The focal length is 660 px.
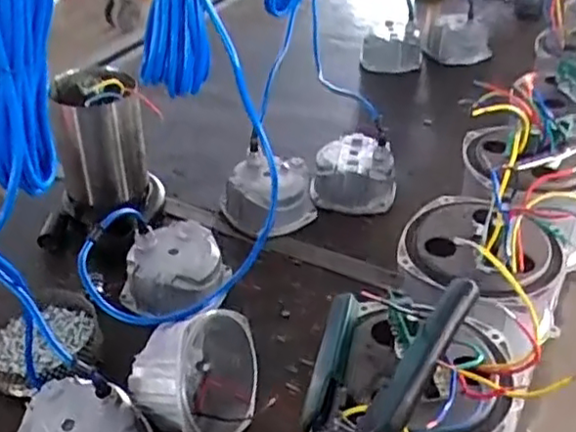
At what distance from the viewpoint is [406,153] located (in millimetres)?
1262

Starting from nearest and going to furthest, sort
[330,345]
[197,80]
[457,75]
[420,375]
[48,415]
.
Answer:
[420,375] < [330,345] < [48,415] < [197,80] < [457,75]

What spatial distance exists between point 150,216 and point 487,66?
0.91m

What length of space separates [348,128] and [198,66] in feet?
2.09

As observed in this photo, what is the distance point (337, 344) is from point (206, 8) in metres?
0.38

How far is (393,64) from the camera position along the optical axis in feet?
4.76

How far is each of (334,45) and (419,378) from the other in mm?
1361

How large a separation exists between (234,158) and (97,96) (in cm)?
43.0

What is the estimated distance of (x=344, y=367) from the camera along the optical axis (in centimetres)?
46.5

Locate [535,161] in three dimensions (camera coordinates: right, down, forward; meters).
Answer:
(0.250, -0.055, 0.675)

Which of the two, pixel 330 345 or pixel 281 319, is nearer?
pixel 330 345

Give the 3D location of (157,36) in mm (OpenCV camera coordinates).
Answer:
(-137, -190, 694)

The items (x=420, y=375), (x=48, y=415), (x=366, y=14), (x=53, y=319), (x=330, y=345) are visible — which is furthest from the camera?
(x=366, y=14)

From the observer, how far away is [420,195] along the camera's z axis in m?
1.05

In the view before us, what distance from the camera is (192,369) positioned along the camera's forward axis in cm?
74.7

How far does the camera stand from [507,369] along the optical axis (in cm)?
45.0

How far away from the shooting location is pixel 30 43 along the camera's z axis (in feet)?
1.59

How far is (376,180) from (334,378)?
1.981ft

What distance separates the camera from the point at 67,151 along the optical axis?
932mm

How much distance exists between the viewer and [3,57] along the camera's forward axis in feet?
1.56

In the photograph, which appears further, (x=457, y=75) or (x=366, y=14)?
(x=366, y=14)

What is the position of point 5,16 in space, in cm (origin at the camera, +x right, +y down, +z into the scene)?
(-19.9, -14.1, 45.9)

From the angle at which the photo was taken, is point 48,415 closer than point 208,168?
Yes
